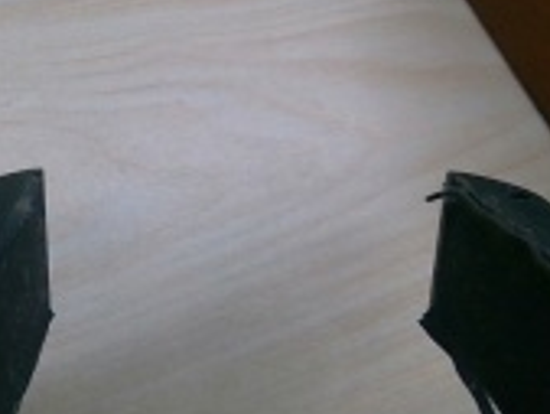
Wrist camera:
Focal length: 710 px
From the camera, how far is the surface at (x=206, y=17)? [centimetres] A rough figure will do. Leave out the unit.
17

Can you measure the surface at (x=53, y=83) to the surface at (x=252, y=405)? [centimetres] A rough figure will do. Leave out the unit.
8

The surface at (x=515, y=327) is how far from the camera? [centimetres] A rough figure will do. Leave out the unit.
9

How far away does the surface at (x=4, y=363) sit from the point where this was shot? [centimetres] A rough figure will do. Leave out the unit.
8

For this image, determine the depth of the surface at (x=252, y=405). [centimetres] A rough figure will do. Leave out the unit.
13

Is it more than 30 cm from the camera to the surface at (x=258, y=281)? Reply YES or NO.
NO.

